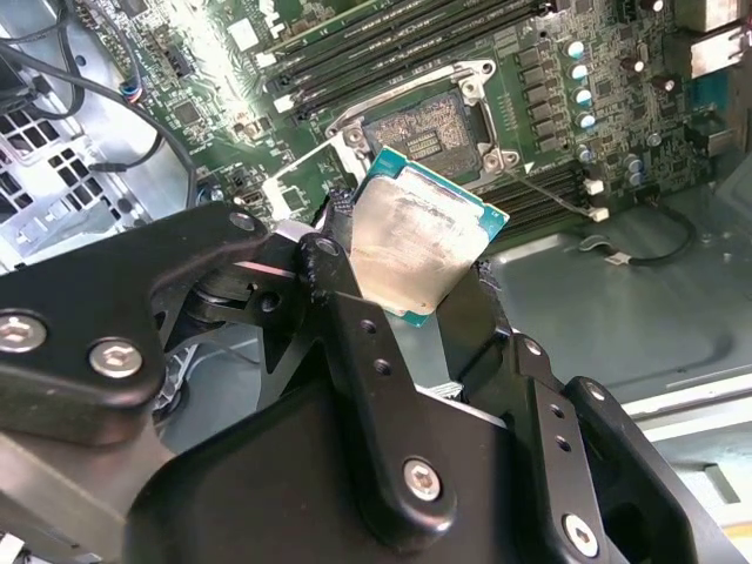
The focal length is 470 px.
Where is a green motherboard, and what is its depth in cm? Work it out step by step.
Position in the image: (562, 93)
Edges: (158, 118), (707, 118)
Apparent span = 707 − 158 = 549 px
Actual span ≈ 31.8 cm
Depth = focal length × actual span / apparent span = 470 × 31.8 / 549 = 27.2 cm
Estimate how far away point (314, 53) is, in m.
0.25
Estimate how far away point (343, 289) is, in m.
0.10
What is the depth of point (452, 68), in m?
0.25
